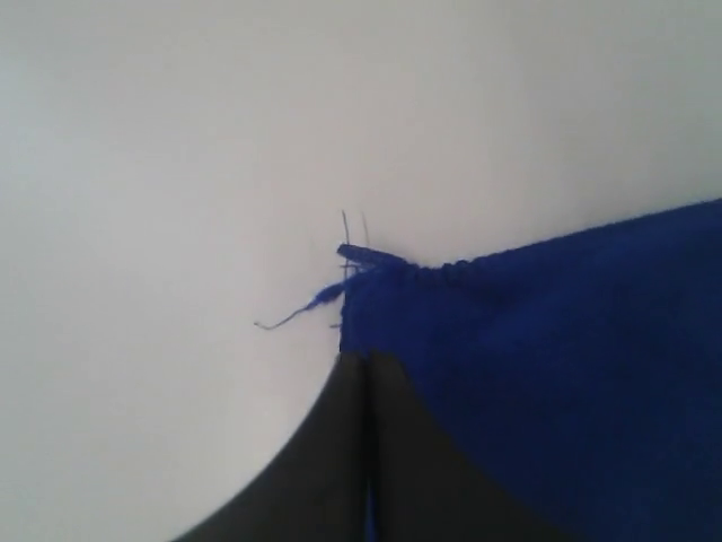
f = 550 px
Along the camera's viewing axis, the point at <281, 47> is 0.22 m out.
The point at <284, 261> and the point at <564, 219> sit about 0.09 m from each other.
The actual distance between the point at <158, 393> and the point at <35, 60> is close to 0.17 m.
